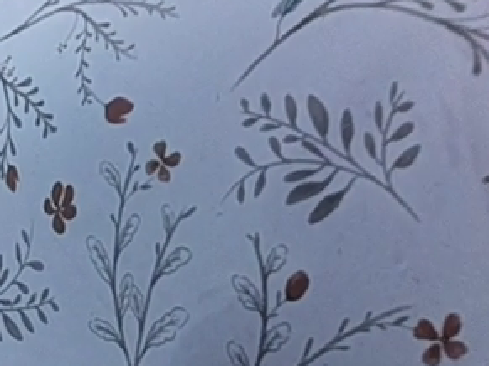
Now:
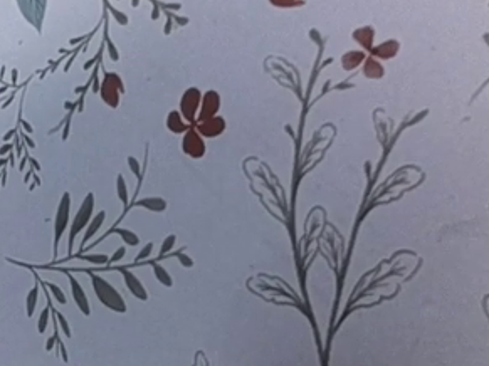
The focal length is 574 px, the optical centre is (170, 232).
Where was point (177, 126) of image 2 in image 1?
[49, 210]
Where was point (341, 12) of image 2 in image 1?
[148, 129]
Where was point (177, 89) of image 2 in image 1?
[50, 182]
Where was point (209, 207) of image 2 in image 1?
[67, 270]
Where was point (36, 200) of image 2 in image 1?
out of view
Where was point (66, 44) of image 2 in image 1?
out of view
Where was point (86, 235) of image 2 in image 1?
out of view
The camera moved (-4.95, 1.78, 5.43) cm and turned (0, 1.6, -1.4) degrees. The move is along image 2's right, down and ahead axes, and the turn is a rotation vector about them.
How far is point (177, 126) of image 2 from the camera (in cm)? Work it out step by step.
Match in image 1: (49, 210)
Lens distortion: small
Corrected for the turn = (49, 210) rotated by (0, -1.6, 1.4) degrees = (33, 207)
Shift in x = 33 - 177 = -144 px
Pixels from centre = 33 - 170 = -137 px
Depth = (focal length × move right - pixels from centre × move ahead) / shift = (574 × (-4.95) - (-137) × 5.43) / (-144) = (-2841.3 - (-743.91)) / (-144) = -2097.39 / (-144) = 14.6 cm
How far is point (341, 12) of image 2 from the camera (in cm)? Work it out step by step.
Match in image 1: (148, 129)
Lens distortion: too large to triangulate
Estimated depth ≈ 11.8 cm
